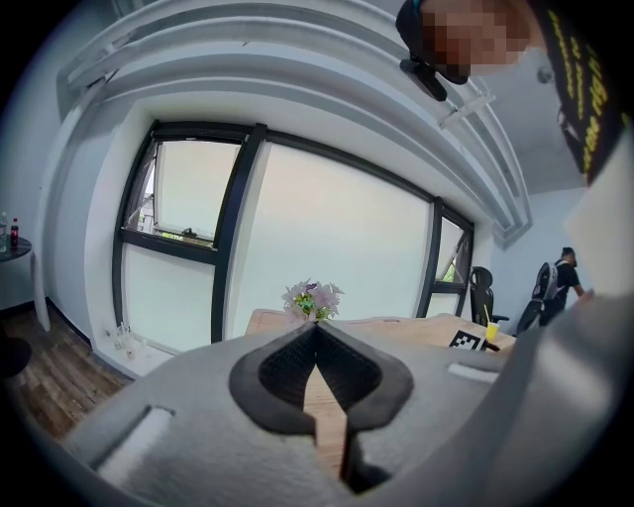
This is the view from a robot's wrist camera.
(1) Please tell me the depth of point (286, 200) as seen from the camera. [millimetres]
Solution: Looks like 948mm.
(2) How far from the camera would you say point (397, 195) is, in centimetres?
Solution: Point (397, 195) sits about 117cm away.
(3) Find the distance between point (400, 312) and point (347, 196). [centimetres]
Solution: They're about 114cm apart.
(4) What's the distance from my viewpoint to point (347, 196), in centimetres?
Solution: It's 105cm away.
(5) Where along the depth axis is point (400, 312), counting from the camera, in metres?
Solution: 1.24m from the camera.
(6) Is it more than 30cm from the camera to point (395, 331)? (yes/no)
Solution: Yes.
